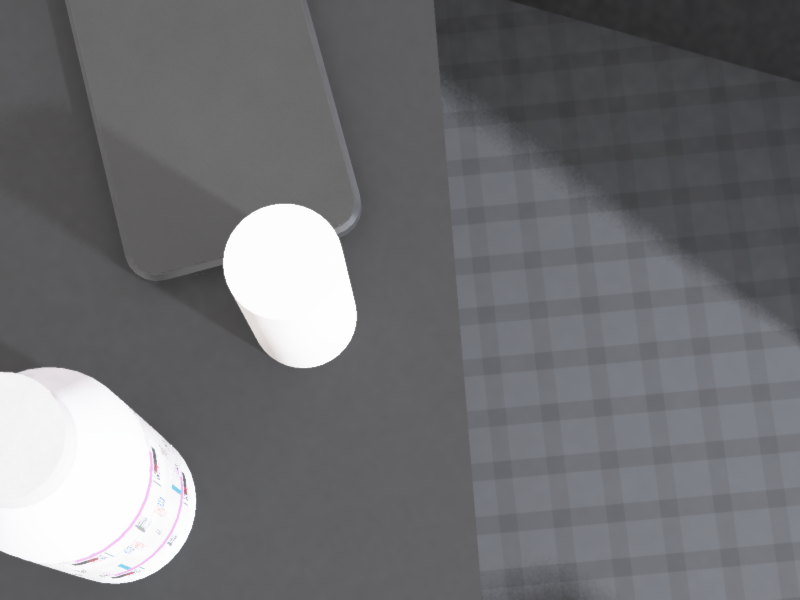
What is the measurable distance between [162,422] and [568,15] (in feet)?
1.116

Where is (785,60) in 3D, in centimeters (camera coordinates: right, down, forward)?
(17.4, -10.8, 72.9)

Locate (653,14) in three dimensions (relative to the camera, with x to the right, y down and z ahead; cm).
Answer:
(11.4, -12.8, 72.6)

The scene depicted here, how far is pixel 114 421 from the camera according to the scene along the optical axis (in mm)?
402

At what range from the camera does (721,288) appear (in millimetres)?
727

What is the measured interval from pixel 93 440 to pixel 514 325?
1.178ft

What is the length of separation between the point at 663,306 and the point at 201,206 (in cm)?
28.2

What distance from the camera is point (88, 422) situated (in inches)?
15.41

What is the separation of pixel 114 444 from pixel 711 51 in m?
0.434

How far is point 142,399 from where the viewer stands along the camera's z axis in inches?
19.94

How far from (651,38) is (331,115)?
0.913 ft

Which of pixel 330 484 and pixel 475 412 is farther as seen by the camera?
pixel 475 412

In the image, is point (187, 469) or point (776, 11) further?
point (776, 11)

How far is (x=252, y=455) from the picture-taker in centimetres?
50.1

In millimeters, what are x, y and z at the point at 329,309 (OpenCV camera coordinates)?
(-20, 3, 453)

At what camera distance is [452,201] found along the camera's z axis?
74.1 cm

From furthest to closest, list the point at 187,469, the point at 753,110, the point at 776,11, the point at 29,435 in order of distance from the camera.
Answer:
1. the point at 753,110
2. the point at 776,11
3. the point at 187,469
4. the point at 29,435

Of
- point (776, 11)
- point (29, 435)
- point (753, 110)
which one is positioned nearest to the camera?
point (29, 435)

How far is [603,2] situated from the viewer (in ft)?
2.396

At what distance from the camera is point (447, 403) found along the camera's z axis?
50.3 cm

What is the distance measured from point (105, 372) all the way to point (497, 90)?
30.5 cm

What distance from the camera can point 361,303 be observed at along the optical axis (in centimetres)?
51.2

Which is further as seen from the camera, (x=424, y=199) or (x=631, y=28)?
(x=631, y=28)
